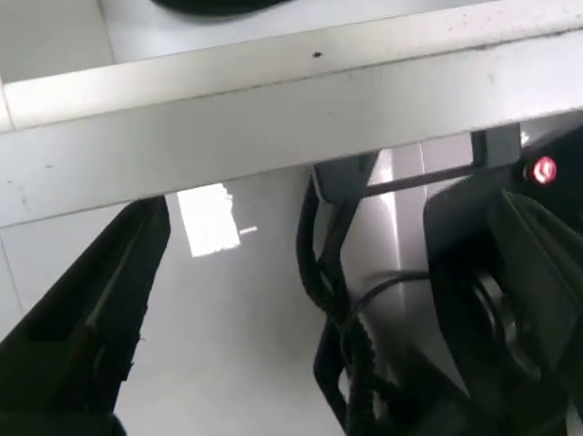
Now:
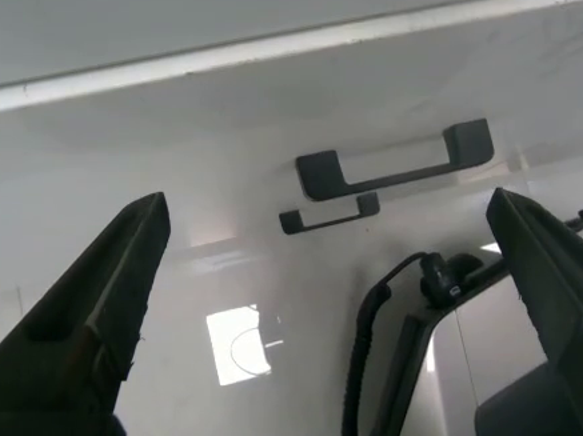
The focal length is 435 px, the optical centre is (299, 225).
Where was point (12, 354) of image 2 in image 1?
on the gripper
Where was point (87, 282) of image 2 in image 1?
on the gripper
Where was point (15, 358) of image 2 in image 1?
on the gripper
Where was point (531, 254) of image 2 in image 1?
on the gripper
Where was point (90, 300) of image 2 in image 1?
on the gripper
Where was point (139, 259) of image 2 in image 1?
on the gripper
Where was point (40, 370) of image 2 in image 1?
on the gripper
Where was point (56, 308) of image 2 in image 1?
on the gripper
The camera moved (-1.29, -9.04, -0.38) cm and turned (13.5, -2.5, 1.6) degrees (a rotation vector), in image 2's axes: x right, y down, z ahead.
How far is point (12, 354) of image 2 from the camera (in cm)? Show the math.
In image 1: it moves with the camera, so can't triangulate
Depth by eye: about 7.7 cm
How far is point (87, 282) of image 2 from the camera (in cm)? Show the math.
In image 1: it moves with the camera, so can't triangulate
Depth by eye: about 9.4 cm
